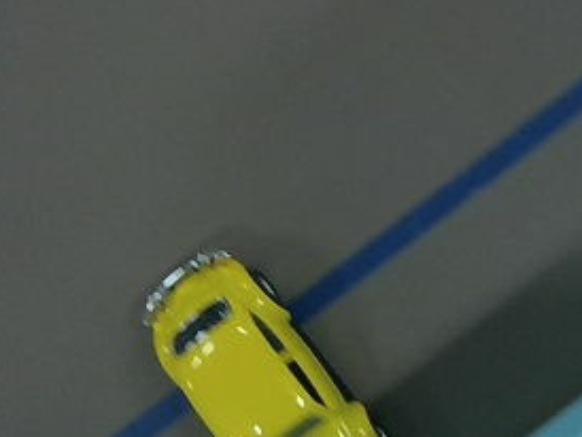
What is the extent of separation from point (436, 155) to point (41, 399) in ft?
0.600

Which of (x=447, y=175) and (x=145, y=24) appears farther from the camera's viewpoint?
(x=145, y=24)

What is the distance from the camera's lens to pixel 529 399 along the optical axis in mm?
361

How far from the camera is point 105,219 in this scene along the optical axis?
1.308 feet

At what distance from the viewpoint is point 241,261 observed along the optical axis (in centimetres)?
38.7

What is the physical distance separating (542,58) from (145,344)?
190 mm

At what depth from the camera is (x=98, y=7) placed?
1.315ft

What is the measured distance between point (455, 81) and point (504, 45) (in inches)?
0.91

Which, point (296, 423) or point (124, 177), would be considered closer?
point (296, 423)

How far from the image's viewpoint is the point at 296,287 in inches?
15.03

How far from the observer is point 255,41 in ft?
1.269

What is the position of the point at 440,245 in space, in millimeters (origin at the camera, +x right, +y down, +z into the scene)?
(57, 10, 370)

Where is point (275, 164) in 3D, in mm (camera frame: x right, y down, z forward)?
(-6, -21, 384)

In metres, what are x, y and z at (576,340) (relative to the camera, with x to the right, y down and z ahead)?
(0.106, 0.046, 0.358)

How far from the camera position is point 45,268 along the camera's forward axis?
1.324ft

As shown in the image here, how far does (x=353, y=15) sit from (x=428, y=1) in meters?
0.030

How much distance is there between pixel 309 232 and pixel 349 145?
37 millimetres

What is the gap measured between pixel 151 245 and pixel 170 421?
0.069 m

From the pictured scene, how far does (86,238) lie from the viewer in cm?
40.0

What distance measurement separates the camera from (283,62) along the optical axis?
0.384 meters

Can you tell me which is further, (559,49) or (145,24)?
(145,24)
